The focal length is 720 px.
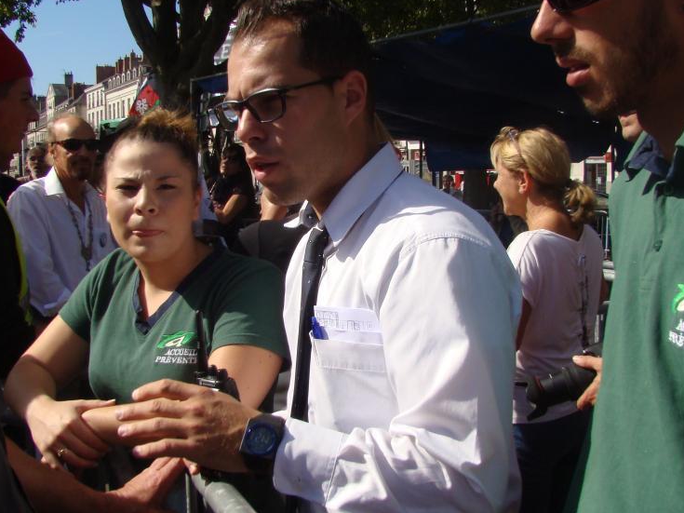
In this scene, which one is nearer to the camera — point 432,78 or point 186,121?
point 186,121

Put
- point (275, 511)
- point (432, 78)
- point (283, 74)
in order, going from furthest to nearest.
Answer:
point (432, 78)
point (275, 511)
point (283, 74)

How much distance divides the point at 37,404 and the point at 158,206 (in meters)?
0.78

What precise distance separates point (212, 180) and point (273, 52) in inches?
261

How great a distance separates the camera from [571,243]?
3549mm

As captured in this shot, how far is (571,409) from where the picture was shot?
3367mm

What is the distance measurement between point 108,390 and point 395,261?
140 cm

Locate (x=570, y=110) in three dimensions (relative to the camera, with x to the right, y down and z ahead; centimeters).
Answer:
(208, -133, 656)

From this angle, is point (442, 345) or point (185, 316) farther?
point (185, 316)

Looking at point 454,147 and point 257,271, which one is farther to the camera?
point 454,147

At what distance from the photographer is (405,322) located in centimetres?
143

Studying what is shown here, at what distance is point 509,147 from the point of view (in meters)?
3.83

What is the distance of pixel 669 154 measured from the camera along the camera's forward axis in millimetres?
1466

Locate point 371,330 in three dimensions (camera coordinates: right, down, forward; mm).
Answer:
(63, 157, 1526)

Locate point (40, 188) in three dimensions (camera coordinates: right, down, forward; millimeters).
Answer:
(-1896, -428, 4518)

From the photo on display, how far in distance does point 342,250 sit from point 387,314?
28 cm

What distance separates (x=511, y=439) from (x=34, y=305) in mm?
3378

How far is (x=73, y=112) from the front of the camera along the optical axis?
5.47 metres

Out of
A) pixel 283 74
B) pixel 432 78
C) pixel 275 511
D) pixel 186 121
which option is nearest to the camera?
pixel 283 74

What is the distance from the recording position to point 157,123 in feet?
9.10

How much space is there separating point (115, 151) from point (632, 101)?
76.5 inches

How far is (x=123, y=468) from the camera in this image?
7.64ft

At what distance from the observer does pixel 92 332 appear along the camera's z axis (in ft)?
8.50
